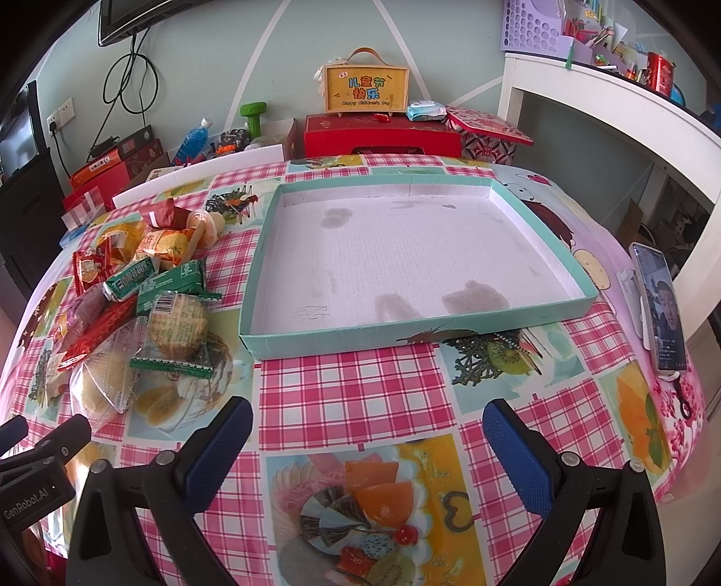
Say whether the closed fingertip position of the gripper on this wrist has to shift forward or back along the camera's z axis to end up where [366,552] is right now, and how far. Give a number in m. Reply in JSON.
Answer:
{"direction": "back", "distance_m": 0.018}

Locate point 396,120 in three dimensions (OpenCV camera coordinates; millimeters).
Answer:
(72, -458, 521)

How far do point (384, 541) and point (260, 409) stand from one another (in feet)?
0.368

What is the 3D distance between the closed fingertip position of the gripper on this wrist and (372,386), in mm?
49

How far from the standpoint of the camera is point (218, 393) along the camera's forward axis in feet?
0.559

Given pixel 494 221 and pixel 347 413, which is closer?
pixel 347 413

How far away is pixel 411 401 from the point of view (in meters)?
0.170

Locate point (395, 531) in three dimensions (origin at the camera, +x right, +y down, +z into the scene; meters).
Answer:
(0.017, 0.118, 0.120)

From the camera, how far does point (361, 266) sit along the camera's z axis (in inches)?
9.60

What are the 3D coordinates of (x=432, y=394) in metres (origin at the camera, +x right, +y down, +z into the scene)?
(0.044, 0.050, 0.173)

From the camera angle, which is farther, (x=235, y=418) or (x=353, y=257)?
(x=353, y=257)

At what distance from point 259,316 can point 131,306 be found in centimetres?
14.4

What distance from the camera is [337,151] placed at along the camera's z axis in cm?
47.1

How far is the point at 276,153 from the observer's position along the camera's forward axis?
0.414m

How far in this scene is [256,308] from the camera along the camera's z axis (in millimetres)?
206

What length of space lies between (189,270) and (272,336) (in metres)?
0.128

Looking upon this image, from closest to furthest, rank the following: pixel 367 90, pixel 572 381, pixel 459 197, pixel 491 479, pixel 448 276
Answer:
1. pixel 491 479
2. pixel 572 381
3. pixel 448 276
4. pixel 459 197
5. pixel 367 90

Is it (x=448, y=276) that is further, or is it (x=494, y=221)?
(x=494, y=221)

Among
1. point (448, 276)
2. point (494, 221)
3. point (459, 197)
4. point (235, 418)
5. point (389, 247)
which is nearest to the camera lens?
point (235, 418)

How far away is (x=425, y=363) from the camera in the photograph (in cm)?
18.8

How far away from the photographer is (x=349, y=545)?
0.114 meters

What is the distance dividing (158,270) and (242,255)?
97mm

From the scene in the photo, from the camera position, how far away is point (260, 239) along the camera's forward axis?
23.6 cm

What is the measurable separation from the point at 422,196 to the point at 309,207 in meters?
0.146

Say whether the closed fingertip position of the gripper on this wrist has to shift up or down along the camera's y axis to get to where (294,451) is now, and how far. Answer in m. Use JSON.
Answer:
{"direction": "down", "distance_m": 0.043}

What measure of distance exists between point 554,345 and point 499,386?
68 millimetres

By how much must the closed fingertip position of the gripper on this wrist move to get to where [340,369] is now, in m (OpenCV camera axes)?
(-0.018, -0.002, 0.056)
